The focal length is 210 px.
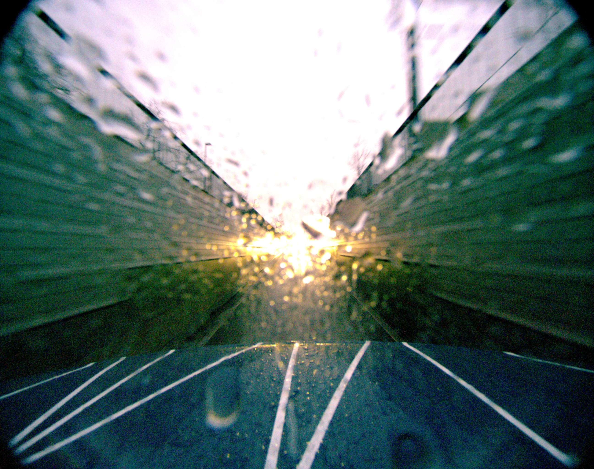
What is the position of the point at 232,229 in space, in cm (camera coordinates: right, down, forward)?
(-272, -29, 866)

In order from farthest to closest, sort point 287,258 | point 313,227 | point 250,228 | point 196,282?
point 313,227
point 287,258
point 250,228
point 196,282

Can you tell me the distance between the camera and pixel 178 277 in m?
4.76

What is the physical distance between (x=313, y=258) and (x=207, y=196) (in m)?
9.26

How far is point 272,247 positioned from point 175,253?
1699 centimetres

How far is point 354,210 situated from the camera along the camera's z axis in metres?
8.18

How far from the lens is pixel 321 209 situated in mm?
33045

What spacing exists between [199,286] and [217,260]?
1387 millimetres

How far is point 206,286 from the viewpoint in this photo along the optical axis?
20.0ft

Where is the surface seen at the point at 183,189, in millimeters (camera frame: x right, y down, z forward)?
(-2810, -1148, 5099)

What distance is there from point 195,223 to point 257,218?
937cm

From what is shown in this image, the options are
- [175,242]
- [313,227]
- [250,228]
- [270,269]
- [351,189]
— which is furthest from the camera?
[313,227]

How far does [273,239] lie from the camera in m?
22.2

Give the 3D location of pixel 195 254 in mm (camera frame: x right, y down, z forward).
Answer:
(-2731, 462, 5571)

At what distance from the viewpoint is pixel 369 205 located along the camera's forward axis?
20.0 ft

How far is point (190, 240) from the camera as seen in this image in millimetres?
5250

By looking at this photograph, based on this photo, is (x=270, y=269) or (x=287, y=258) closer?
(x=270, y=269)

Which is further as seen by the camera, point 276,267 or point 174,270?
point 276,267

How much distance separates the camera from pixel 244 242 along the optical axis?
1050 cm

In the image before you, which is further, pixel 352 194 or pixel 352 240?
pixel 352 194

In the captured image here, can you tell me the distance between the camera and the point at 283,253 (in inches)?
765

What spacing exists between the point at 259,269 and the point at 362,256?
17.4 feet

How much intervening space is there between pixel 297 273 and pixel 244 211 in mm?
4798
